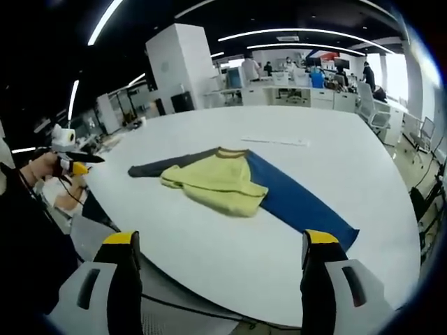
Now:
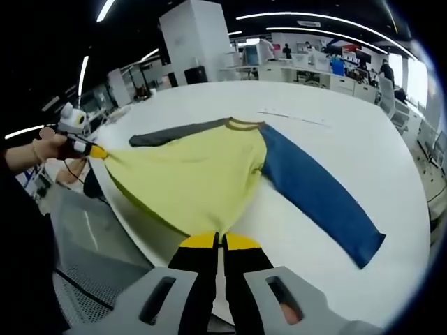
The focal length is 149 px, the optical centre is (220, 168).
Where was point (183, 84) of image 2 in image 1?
[170, 111]
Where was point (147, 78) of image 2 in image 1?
[134, 103]
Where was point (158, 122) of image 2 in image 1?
[153, 153]
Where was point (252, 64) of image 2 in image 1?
[235, 87]
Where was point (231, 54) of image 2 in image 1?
[215, 78]
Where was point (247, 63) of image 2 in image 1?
[230, 86]
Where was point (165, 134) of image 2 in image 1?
[163, 164]
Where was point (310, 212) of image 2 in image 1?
[289, 221]
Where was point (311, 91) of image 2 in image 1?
[292, 111]
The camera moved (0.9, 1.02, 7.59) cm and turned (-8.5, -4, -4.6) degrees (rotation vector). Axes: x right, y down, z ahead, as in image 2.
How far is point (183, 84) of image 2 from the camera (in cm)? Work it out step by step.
Same point in image 1: (170, 111)
Lens distortion: too large to triangulate
Depth by eye ≈ 294.7 cm
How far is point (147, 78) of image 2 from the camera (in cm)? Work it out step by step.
Same point in image 1: (134, 103)
Lens distortion: too large to triangulate
Depth by eye ≈ 482.7 cm
